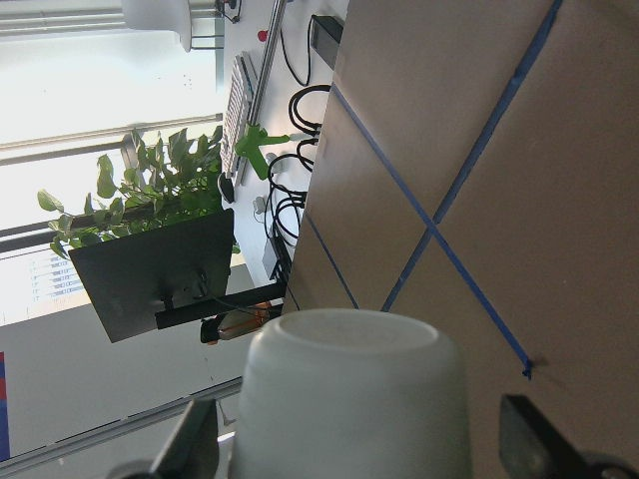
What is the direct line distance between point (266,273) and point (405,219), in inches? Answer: 35.7 inches
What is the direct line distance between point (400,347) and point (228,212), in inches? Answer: 32.9 inches
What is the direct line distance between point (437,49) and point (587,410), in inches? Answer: 12.3 inches
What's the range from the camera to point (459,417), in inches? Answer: 6.0 inches
